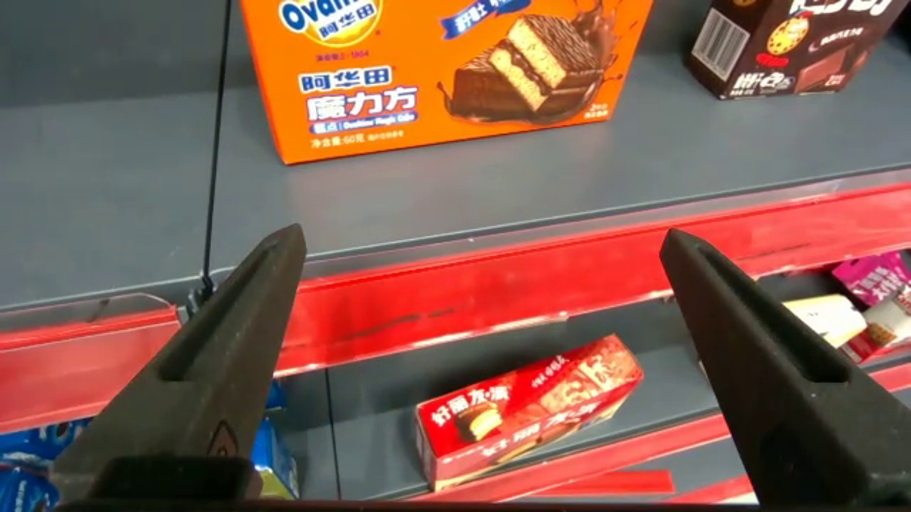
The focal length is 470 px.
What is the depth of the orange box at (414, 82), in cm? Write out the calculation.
Physical size ≈ 17.7 cm
Endpoints: (259, 82), (622, 82)
Size in pixels = 622 - 259 = 363 px
Depth = focal length · physical size / size in pixels = 470 · 17.7 / 363 = 22.9 cm
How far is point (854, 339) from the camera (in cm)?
61.2
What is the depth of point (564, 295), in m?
0.23
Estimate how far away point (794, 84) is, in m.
0.28
